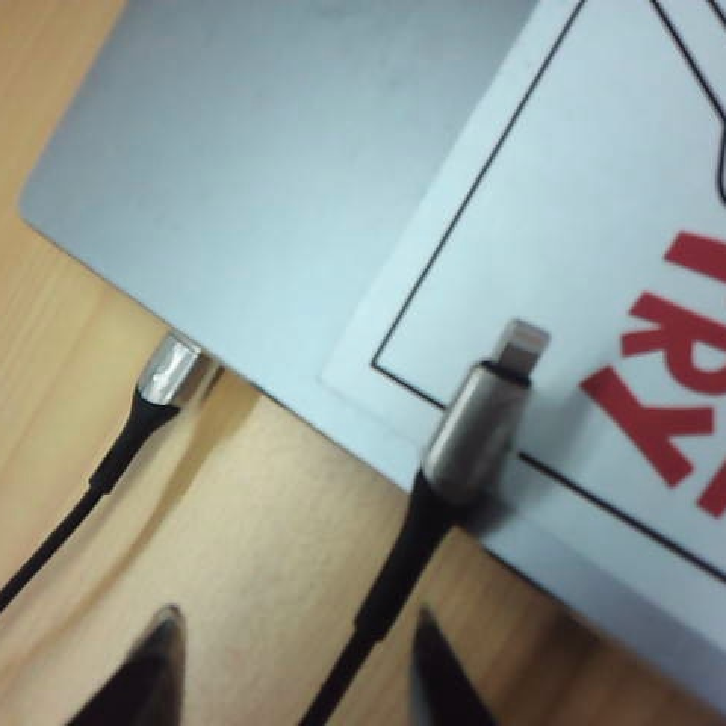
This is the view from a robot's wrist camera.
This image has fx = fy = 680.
| finger alignment to the silver plug located at (x=472, y=442) (inches) | right 1.0; up 1.0 |
| end-effector offset to the laptop located at (x=335, y=188) (inches) | right 0.2; up 1.8; forward 2.7 |
| forward gripper travel left to the silver plug located at (x=472, y=442) (inches) | 0.4 |
